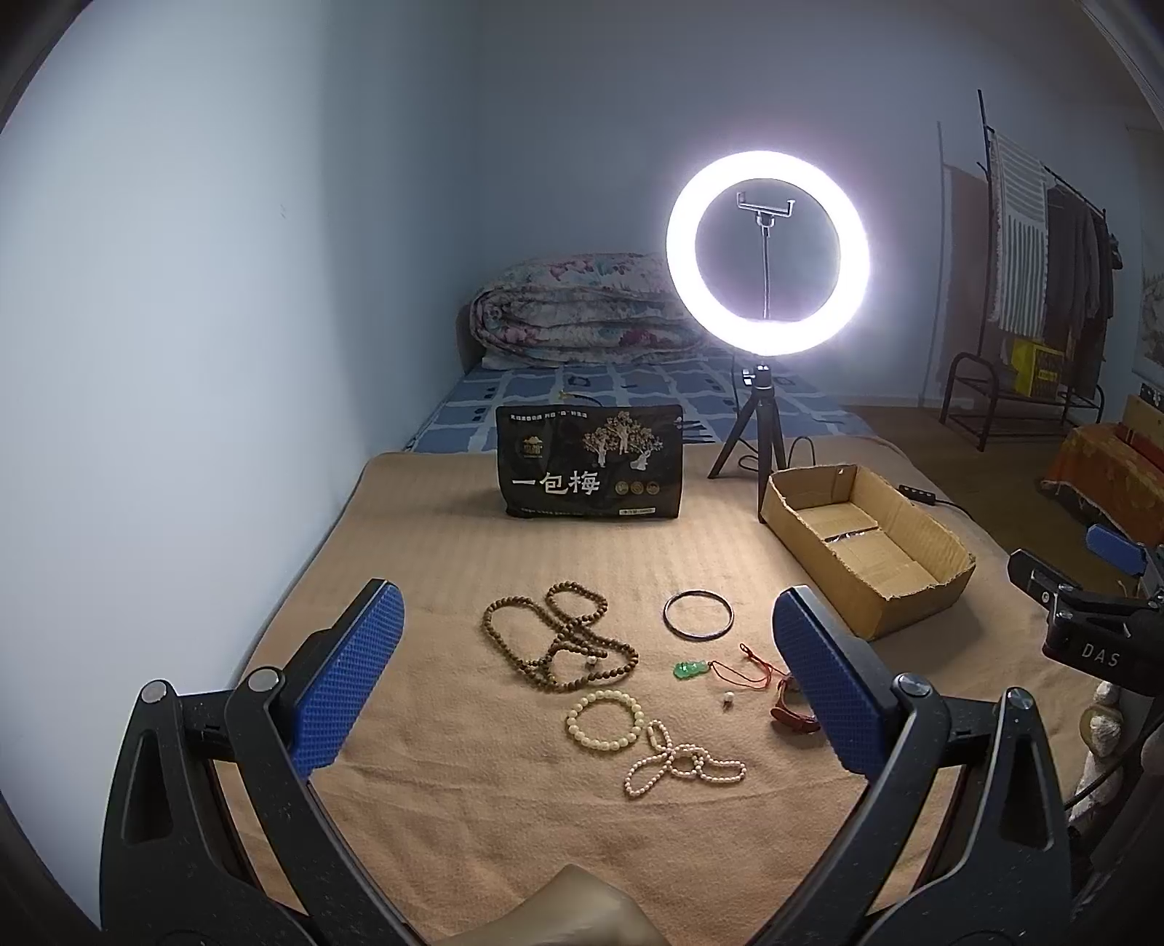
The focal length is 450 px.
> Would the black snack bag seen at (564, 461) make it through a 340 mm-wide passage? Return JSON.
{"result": true}
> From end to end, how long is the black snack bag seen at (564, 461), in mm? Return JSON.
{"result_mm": 235}
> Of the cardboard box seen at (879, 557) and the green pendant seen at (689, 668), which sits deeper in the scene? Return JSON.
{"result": "cardboard box"}
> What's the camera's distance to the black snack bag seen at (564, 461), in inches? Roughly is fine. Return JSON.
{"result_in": 22}
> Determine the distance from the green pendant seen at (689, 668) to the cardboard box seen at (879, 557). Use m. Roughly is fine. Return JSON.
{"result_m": 0.30}
